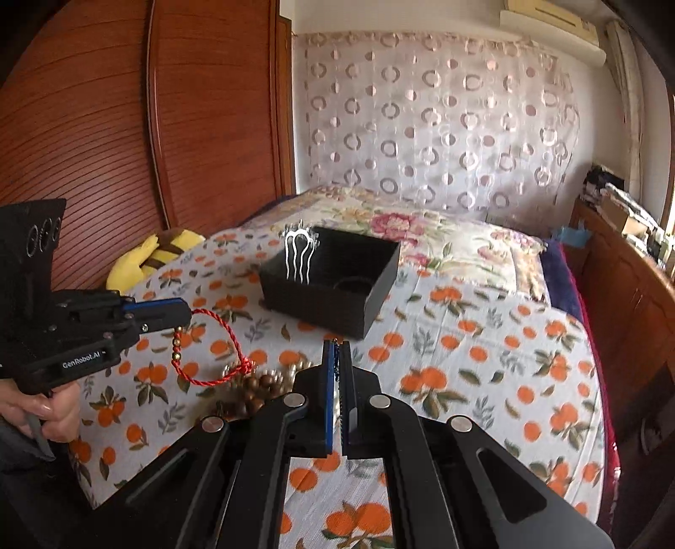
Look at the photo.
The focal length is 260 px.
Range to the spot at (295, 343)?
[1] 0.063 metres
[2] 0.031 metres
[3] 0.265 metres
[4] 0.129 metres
3
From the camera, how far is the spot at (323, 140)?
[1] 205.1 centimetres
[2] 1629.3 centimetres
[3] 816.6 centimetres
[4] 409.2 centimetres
1
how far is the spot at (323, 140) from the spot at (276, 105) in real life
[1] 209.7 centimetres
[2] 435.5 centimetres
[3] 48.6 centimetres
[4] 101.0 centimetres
4
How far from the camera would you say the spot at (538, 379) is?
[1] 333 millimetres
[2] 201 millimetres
2
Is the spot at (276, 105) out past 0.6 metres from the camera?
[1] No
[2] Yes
2
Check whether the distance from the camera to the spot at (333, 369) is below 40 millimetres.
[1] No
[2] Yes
1
